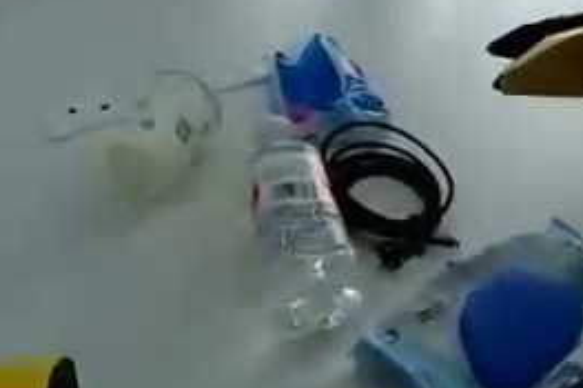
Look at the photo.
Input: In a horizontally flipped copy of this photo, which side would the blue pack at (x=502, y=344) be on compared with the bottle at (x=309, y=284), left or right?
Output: Left
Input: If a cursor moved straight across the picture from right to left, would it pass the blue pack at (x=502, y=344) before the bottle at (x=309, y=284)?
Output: Yes
